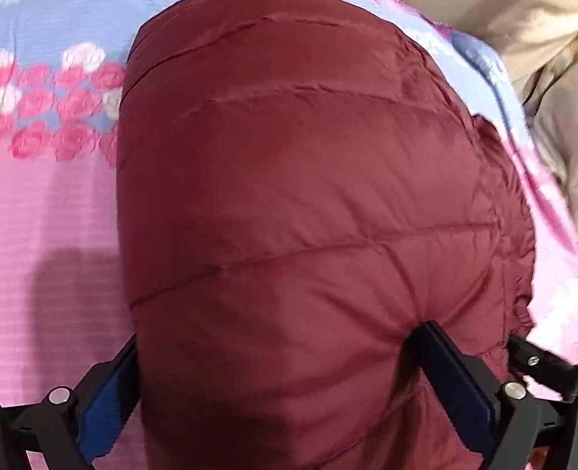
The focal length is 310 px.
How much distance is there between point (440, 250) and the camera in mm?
106

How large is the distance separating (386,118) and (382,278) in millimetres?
57

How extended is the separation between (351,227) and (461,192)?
61 millimetres

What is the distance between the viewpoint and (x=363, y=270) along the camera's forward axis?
90 millimetres

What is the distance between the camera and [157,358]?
85 mm

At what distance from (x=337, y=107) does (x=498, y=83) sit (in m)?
0.539

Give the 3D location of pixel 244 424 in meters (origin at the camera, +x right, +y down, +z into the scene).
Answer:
(-0.012, 0.053, 0.075)

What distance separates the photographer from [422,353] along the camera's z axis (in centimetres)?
9.6

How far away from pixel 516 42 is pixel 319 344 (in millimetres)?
670

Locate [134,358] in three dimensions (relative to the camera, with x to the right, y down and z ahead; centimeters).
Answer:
(-5.1, 4.0, 8.9)

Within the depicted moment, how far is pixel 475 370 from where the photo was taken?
0.073m

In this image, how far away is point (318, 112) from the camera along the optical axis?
0.097m

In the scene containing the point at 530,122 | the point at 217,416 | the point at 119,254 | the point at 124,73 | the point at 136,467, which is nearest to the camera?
the point at 217,416

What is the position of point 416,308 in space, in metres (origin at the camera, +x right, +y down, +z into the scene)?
(0.045, 0.026, 0.101)

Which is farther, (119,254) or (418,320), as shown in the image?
(119,254)

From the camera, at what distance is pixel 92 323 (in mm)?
122

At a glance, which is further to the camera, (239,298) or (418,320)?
(418,320)

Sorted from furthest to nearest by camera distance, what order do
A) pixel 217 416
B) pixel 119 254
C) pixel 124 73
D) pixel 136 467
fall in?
1. pixel 124 73
2. pixel 119 254
3. pixel 136 467
4. pixel 217 416

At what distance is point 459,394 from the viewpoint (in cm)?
7.3

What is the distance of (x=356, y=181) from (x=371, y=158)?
0.43 inches

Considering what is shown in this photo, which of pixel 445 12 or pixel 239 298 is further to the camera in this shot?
pixel 445 12

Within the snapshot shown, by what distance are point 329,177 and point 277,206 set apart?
19mm

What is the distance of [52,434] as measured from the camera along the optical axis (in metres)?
0.044
